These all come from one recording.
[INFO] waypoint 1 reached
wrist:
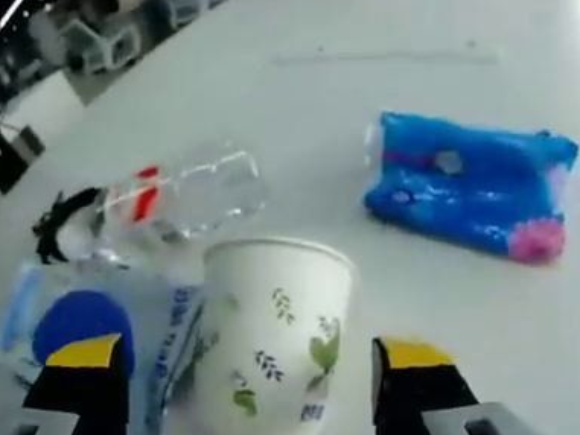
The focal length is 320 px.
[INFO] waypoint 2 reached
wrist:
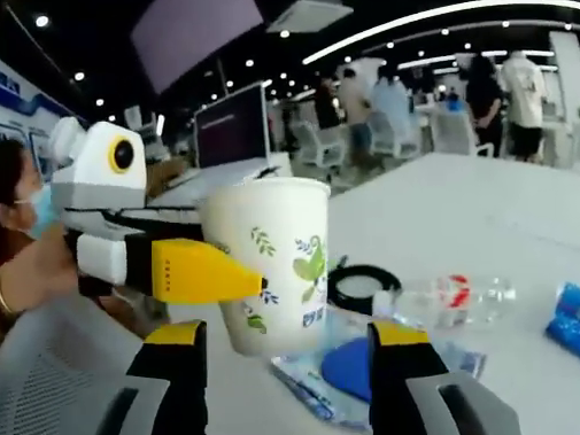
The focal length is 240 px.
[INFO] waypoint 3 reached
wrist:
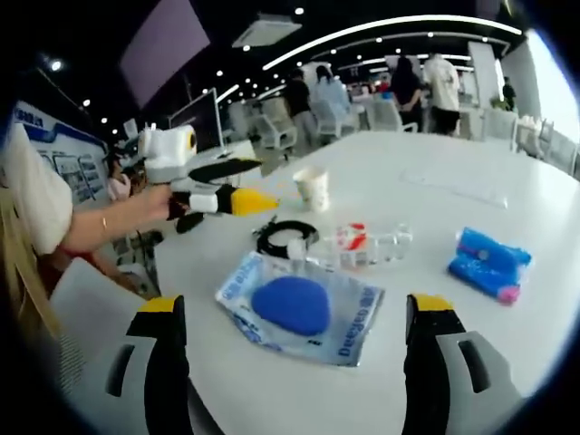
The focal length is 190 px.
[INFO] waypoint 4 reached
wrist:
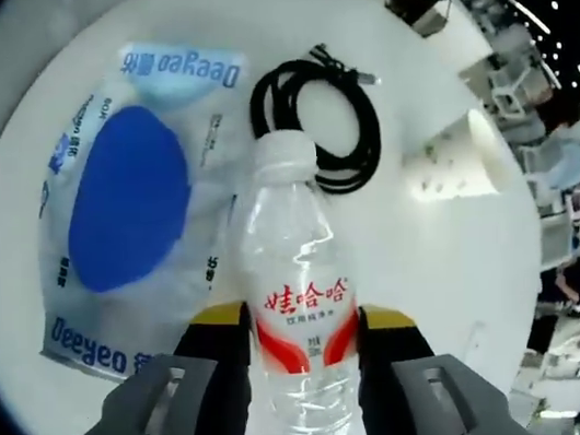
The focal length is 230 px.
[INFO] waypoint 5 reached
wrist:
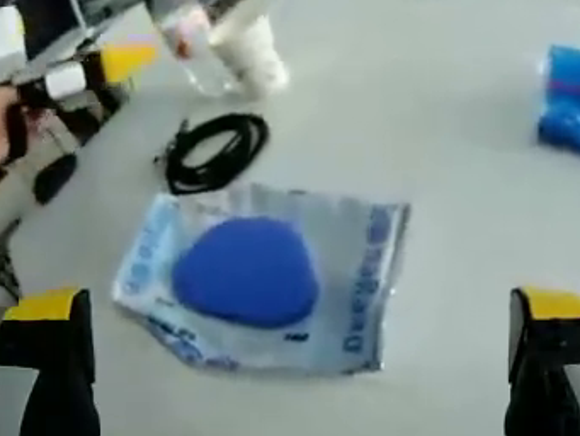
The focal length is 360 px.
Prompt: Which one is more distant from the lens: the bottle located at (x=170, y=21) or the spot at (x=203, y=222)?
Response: the bottle located at (x=170, y=21)

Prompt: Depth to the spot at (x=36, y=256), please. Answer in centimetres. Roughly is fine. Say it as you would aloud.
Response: thirty-nine centimetres

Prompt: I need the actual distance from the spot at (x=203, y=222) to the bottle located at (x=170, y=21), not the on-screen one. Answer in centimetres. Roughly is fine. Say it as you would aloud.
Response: twenty-four centimetres

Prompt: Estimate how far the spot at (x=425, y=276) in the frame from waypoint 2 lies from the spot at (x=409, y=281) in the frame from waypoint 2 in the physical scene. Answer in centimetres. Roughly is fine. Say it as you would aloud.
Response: three centimetres

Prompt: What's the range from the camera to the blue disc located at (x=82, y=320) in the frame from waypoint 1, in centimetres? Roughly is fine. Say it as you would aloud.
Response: nineteen centimetres

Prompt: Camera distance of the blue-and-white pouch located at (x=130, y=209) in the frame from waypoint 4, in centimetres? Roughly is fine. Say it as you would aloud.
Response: ten centimetres

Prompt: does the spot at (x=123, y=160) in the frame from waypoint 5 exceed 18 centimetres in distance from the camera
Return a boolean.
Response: true

